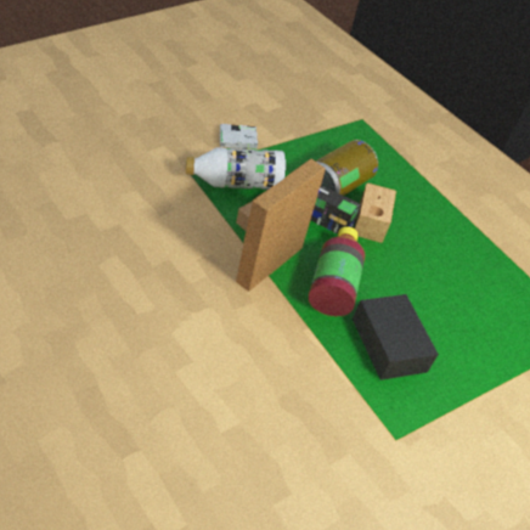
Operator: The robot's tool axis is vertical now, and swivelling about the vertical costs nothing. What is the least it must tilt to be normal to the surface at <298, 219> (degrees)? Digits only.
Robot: 90
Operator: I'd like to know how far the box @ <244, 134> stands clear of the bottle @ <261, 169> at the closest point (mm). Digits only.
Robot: 61
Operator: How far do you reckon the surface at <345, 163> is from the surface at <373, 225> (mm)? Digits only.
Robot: 117
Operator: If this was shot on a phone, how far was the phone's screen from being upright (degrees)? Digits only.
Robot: 47
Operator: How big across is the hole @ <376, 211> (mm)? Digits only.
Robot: 25
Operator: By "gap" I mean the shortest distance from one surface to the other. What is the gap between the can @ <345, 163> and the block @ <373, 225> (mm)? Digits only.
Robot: 15
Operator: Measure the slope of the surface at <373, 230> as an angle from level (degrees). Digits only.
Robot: 90
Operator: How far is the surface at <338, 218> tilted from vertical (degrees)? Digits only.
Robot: 0
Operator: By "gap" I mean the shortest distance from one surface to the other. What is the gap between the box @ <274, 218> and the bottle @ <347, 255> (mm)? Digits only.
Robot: 34
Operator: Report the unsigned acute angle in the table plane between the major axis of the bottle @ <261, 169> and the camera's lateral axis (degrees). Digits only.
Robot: 5
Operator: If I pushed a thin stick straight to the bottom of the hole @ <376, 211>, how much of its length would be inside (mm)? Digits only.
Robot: 15
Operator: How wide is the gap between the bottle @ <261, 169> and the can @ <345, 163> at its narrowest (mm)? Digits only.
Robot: 43
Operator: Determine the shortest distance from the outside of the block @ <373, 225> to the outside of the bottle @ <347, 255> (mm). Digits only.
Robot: 38
